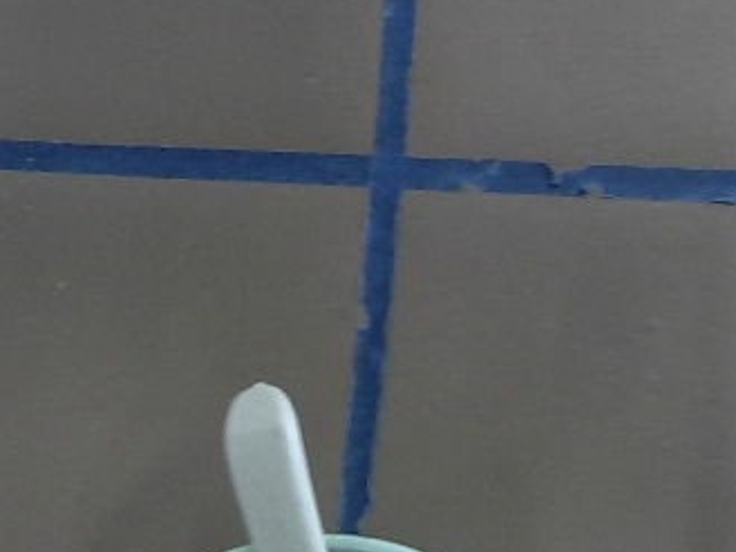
[request] How far away does point <627, 334> sit from the point where this was shot? Tell me briefly.
[reply] The distance between the lens and point <627, 334> is 294 mm.
[request] Distance of point <184, 130> from the lens? Tell me briefly.
[reply] The depth of point <184, 130> is 324 mm.
[request] If you stretched a string from point <406, 537> straight to point <627, 334>, how long would it be? Tell me briefly.
[reply] distance from point <406, 537> to point <627, 334> is roughly 86 mm
[request] Along the viewing direction, how far away is point <591, 157>? Tell me briefly.
[reply] Along the camera's viewing axis, point <591, 157> is 302 mm out.
[request] Point <406, 537>: less than 650 mm from camera?
[reply] Yes
[request] Length of the straight line joining point <341, 106> and point <184, 130>? Tell me briefly.
[reply] Straight-line distance, point <341, 106> to point <184, 130>: 50 mm.
[request] Can you estimate how far point <95, 416> is from point <618, 425>? Tell me briefly.
[reply] The segment joining point <618, 425> and point <95, 416> has a length of 155 mm.
